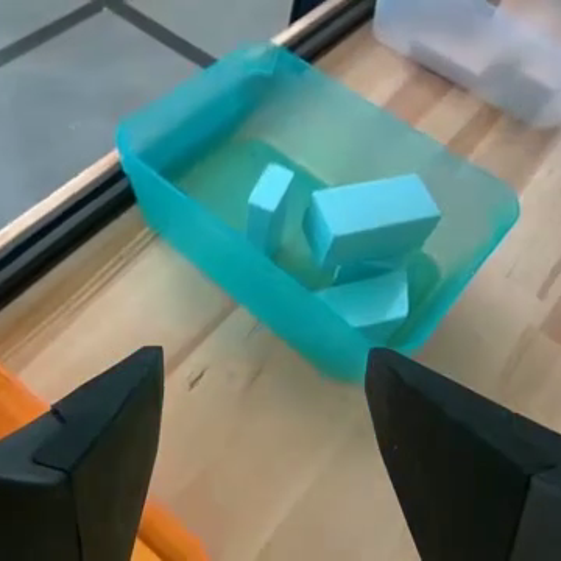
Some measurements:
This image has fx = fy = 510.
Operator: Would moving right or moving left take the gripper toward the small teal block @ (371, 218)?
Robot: right
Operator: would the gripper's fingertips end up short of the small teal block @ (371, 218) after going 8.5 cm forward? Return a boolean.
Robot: true
